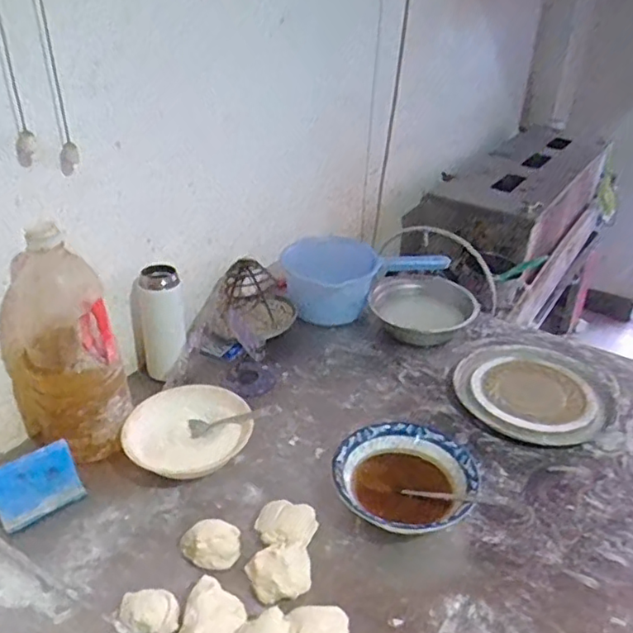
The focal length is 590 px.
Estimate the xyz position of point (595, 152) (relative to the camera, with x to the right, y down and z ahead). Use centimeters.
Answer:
(114.0, -67.0, 243.1)

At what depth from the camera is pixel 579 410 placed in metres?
0.94

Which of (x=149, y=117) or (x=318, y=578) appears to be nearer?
(x=318, y=578)

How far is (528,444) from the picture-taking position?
0.87m

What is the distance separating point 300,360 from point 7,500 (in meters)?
0.48

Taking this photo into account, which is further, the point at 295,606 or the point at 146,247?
the point at 146,247

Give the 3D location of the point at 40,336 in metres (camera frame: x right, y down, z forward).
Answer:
(-0.328, 0.024, 0.707)

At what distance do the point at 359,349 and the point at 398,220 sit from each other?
0.75m

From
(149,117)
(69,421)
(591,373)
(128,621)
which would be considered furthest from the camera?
(591,373)

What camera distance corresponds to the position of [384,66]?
124.8 centimetres

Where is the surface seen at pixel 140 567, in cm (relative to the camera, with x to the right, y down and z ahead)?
(-20.1, 28.5, 67.6)

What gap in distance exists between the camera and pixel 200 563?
0.67 metres

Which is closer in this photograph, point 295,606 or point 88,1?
point 295,606

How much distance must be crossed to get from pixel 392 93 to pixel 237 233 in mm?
443

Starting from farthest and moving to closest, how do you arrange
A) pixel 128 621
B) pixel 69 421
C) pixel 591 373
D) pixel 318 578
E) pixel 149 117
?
pixel 591 373 > pixel 149 117 > pixel 69 421 > pixel 318 578 > pixel 128 621

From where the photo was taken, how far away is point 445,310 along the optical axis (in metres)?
1.18

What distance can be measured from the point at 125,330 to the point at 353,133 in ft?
2.32

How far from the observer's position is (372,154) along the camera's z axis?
137.5 centimetres

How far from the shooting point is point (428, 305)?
119.3cm

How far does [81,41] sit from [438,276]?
0.74m

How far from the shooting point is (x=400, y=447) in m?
0.80

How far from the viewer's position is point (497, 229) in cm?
145.9

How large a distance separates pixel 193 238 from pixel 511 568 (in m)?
0.67
